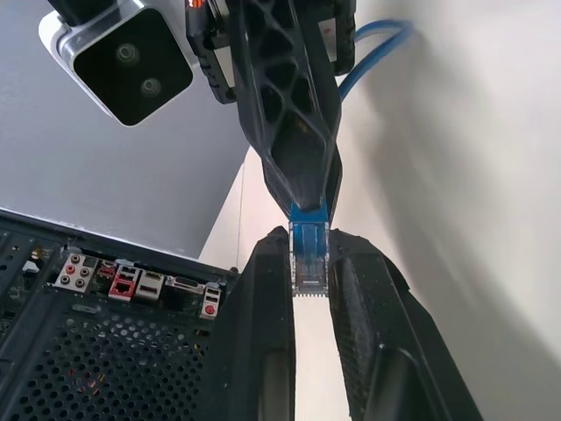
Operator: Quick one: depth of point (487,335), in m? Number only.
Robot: 0.11
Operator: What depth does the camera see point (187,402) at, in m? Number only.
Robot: 0.27
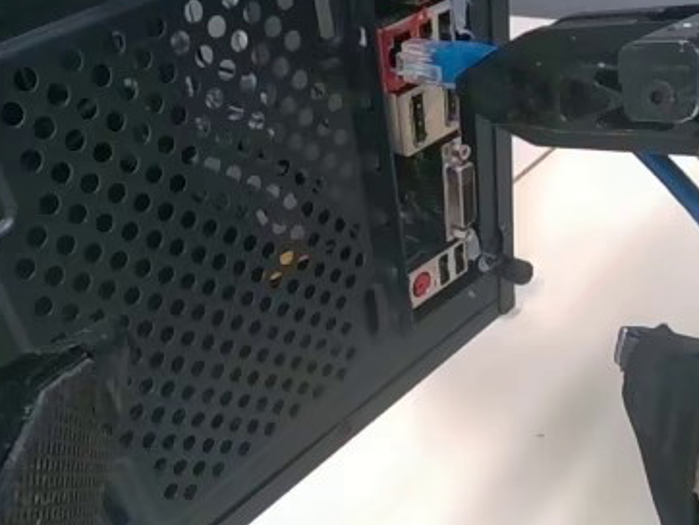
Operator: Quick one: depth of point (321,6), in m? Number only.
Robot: 0.20
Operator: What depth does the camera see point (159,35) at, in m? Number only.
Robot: 0.17
